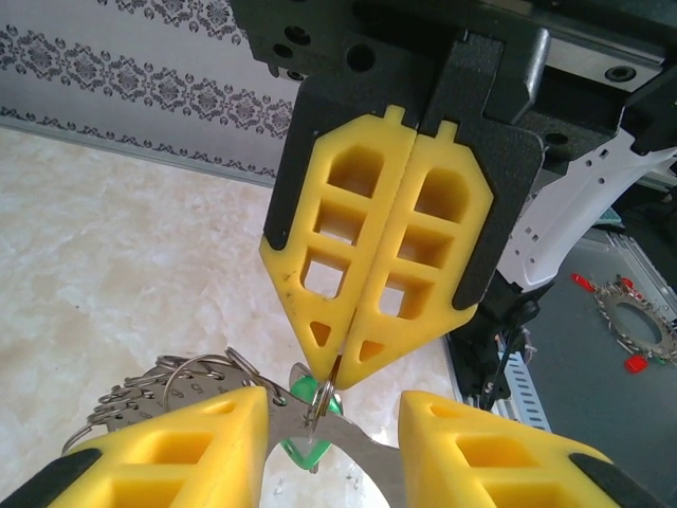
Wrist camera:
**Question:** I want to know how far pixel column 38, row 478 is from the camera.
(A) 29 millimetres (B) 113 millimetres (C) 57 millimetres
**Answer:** C

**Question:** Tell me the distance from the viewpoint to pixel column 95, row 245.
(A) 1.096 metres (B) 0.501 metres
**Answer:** B

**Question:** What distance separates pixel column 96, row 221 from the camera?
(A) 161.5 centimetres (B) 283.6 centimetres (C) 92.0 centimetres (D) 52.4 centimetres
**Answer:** D

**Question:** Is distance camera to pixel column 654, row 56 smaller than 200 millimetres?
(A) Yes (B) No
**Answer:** A

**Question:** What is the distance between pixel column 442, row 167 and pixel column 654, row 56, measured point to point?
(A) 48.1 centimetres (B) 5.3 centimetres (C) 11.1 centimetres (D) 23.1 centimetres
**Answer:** B

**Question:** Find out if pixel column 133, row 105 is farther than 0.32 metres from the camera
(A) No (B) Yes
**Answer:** B

